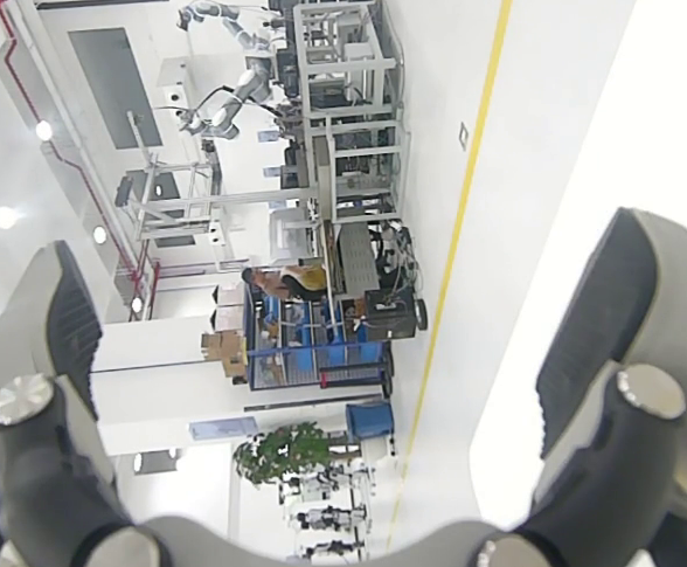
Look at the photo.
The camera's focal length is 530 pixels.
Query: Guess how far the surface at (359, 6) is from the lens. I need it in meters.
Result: 4.08 m.
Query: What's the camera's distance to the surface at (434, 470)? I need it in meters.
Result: 4.44 m.
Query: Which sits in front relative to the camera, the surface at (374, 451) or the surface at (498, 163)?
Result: The surface at (498, 163).
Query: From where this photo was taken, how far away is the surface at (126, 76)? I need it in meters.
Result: 6.41 m.
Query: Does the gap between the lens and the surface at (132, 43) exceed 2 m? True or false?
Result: True.
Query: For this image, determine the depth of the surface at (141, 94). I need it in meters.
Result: 6.52 m.
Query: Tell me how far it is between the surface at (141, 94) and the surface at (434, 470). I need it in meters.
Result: 5.65 m.
